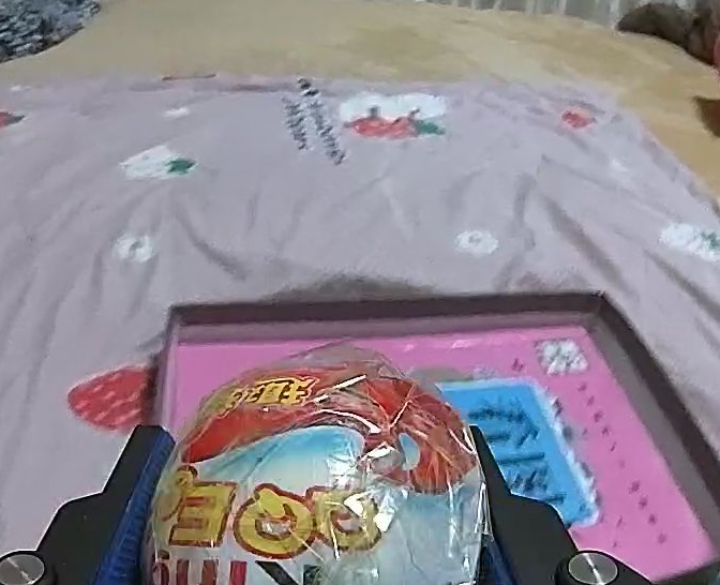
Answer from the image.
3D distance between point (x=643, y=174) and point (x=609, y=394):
38.7 centimeters
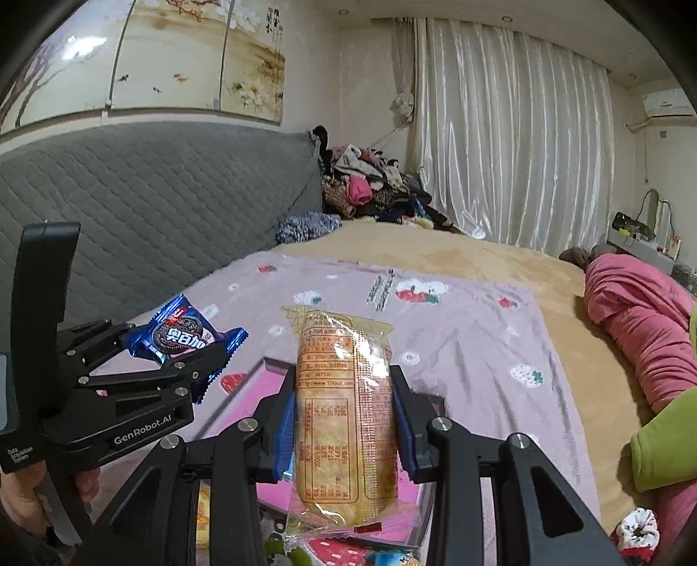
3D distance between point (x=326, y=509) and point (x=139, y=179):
89.9 centimeters
